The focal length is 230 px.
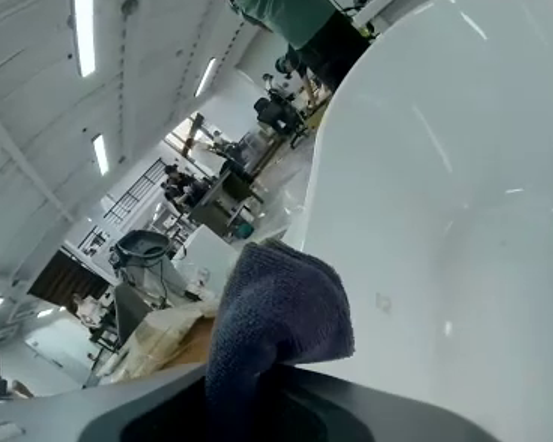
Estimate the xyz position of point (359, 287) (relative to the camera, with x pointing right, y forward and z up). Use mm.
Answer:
(184, 478, -141)

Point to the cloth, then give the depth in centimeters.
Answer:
[274,323], 7.9 centimeters

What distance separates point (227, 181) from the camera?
3.537 metres

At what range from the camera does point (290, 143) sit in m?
4.833

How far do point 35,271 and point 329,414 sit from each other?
5758 millimetres

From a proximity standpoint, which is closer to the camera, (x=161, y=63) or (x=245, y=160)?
(x=161, y=63)

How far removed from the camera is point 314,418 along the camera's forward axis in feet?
0.184

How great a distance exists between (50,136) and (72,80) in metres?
0.821

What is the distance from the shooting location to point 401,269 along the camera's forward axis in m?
0.561

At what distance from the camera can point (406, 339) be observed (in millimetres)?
476

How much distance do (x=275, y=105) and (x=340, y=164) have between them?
422.8 cm

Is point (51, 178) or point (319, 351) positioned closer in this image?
point (319, 351)

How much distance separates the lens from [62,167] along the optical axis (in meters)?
2.706

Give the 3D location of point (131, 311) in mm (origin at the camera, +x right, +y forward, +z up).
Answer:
(-591, 766, -368)

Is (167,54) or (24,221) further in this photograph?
(167,54)

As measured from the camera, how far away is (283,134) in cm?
473.4

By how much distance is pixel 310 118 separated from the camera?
2.971 m

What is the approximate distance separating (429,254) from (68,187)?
4.937 m

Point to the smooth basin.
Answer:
(507, 217)
